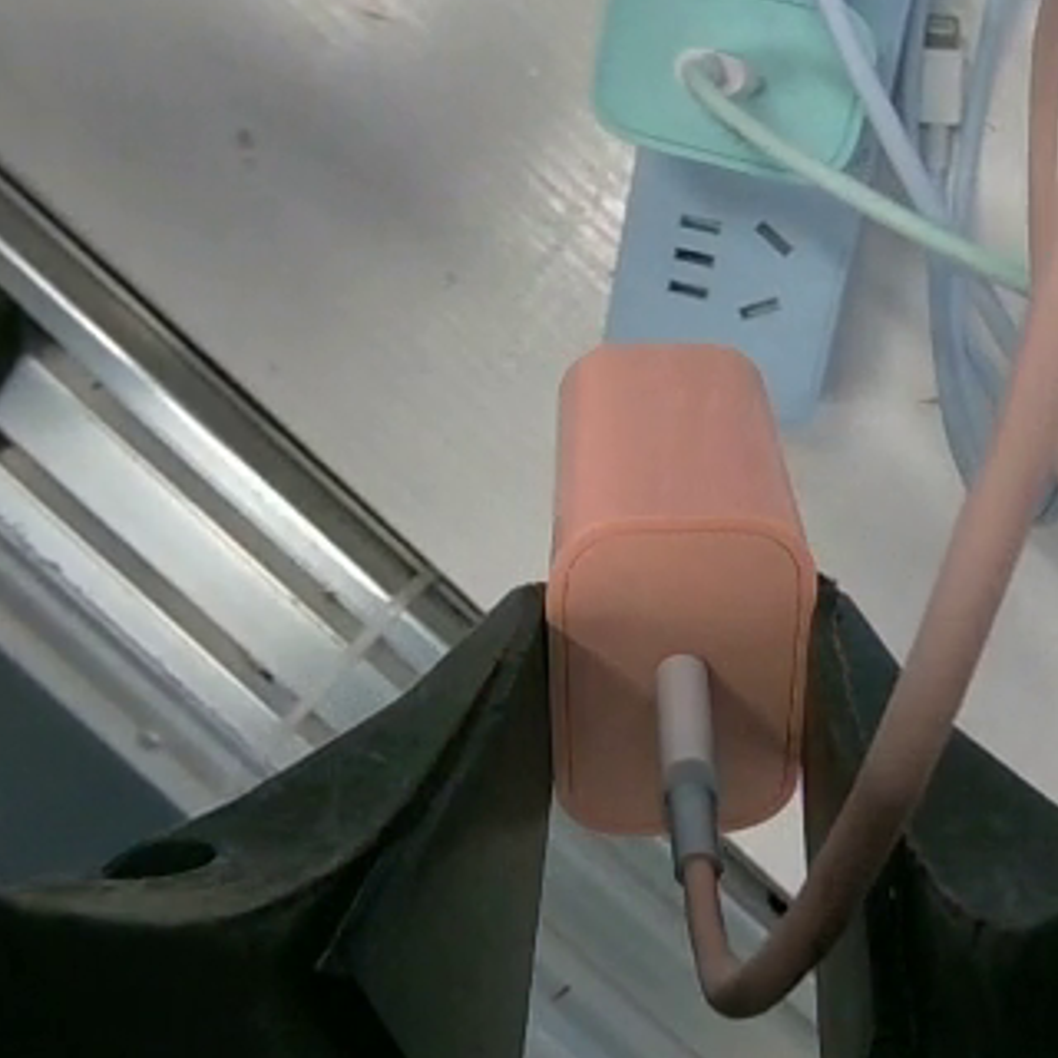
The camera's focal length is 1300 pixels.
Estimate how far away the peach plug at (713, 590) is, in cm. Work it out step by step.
Real span: about 2.7 cm
Edge pixels: (547, 590), (814, 590)
Apparent span = 814 - 547 = 267 px
Distance from the camera = focal length * real span / apparent span = 1300 * 2.7 / 267 = 13.1 cm
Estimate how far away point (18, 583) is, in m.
0.322
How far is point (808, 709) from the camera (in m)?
0.104
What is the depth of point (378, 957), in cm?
6.6
